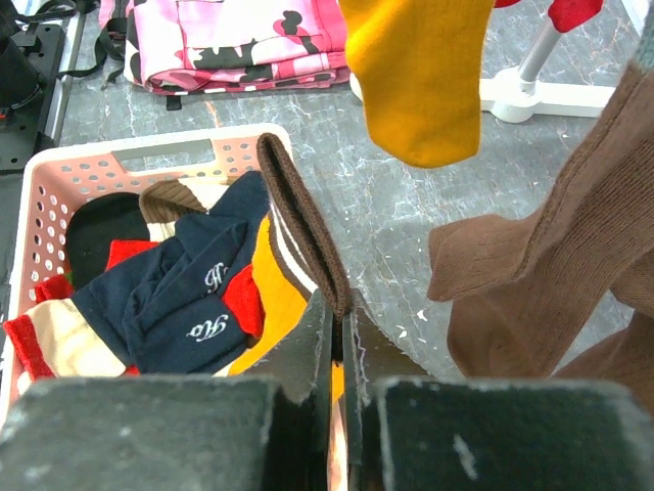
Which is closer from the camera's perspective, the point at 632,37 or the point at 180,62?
the point at 180,62

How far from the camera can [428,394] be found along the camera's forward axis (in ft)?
0.109

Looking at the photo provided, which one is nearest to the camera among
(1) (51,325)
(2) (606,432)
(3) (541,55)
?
(2) (606,432)

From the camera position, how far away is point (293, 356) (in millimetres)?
88

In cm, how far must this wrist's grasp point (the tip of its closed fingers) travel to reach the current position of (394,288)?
27.0

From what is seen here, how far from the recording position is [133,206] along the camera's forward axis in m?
0.406

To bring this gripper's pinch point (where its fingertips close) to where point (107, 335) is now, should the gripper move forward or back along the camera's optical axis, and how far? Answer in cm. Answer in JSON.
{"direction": "forward", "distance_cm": 18.4}

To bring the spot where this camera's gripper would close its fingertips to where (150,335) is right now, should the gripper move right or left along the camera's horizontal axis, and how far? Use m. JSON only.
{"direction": "left", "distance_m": 0.136}

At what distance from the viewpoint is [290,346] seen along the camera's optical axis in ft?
0.309

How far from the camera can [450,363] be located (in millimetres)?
385

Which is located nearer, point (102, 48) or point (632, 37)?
point (102, 48)

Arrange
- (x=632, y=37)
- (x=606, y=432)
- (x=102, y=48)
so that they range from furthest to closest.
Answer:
(x=632, y=37)
(x=102, y=48)
(x=606, y=432)

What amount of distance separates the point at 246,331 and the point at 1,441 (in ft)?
1.057

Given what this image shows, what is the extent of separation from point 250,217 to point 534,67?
1.066ft

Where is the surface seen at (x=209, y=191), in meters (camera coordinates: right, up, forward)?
(-0.104, 0.048, 0.400)

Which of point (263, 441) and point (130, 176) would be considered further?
point (130, 176)

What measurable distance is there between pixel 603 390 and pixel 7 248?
1.635 ft

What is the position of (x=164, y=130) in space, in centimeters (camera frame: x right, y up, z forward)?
(-17.3, 12.3, 47.8)

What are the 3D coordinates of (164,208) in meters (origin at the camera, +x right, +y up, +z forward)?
(-0.145, 0.033, 0.399)

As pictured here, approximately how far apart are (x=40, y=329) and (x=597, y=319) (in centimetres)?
46.5

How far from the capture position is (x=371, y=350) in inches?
3.59

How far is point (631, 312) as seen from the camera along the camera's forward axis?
40.7cm

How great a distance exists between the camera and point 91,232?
1.282 feet

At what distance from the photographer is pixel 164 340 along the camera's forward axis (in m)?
0.336

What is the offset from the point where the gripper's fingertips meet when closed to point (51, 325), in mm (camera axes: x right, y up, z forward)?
(-202, -41, 174)

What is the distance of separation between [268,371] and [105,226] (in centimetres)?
36.6
